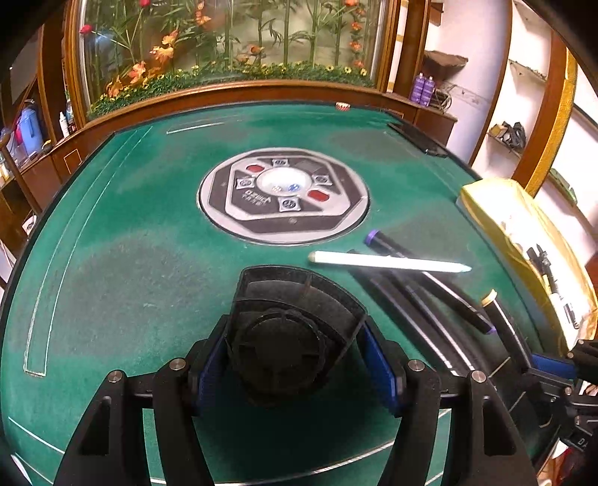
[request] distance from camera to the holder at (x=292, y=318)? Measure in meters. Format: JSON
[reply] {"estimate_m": 0.096}
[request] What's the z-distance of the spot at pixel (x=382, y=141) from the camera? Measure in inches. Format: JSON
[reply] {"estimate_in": 15.0}
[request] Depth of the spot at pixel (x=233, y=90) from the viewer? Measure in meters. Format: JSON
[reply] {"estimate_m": 0.897}
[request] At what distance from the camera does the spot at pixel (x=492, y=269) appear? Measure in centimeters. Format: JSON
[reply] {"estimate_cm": 19.2}
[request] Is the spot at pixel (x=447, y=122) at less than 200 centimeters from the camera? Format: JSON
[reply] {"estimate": true}
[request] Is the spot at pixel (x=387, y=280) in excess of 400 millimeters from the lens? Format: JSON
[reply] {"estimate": false}
